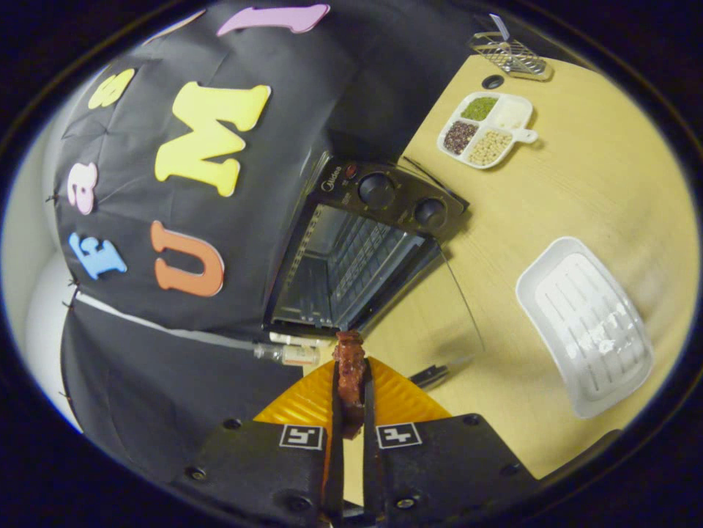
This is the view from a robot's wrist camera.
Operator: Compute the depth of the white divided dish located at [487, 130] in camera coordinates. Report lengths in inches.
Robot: 9.5 in
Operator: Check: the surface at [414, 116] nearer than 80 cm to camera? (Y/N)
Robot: Y
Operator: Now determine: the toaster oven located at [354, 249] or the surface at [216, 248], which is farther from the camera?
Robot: the surface at [216, 248]
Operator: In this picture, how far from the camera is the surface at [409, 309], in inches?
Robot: 13.9 in
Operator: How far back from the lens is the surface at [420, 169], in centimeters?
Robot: 40.4 cm
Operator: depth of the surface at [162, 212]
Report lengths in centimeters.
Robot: 53.6 cm
